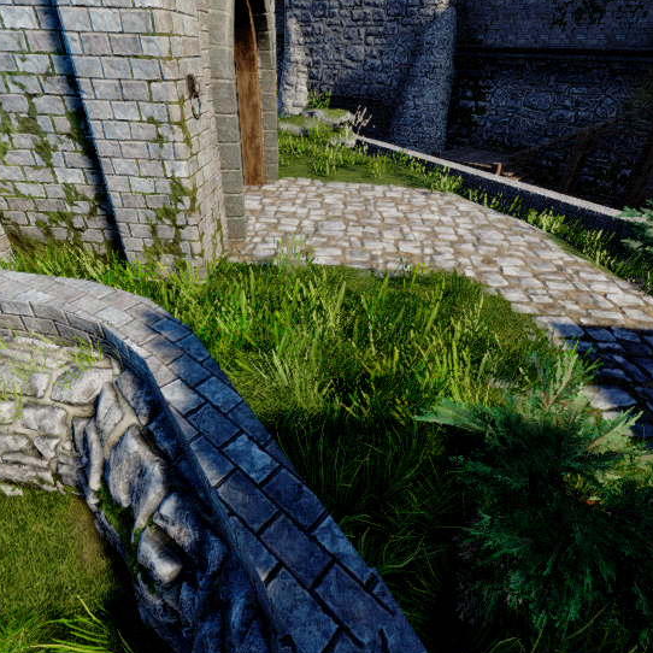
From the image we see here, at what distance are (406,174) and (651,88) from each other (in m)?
14.4

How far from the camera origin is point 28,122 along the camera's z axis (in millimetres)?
4091

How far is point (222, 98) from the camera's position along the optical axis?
491cm

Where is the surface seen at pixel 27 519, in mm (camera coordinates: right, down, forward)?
(-2959, 1899, 3814)

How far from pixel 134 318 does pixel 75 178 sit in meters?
2.43

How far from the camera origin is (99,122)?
3871 millimetres

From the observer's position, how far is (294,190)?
8.39m

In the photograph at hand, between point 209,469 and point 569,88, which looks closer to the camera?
point 209,469

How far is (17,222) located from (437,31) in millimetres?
21463

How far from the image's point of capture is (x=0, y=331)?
374 cm

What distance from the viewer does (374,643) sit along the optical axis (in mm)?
1611

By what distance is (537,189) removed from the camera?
9392 millimetres

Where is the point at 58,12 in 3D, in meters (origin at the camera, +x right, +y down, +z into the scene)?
(-2.47, -2.89, 3.36)

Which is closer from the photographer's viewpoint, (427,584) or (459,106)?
(427,584)

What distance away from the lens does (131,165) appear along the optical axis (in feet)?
13.5

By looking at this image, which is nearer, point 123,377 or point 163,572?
point 163,572

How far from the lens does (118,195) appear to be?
433 cm

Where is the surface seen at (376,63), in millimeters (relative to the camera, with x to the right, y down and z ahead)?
(2774, -14732, 20980)

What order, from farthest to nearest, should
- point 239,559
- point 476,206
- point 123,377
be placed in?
1. point 476,206
2. point 123,377
3. point 239,559

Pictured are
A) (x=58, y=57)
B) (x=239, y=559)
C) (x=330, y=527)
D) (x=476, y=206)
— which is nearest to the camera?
(x=330, y=527)

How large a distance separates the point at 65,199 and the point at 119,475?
3.60 meters

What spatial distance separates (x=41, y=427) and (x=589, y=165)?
2342 centimetres

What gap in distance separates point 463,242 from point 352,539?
17.1 feet
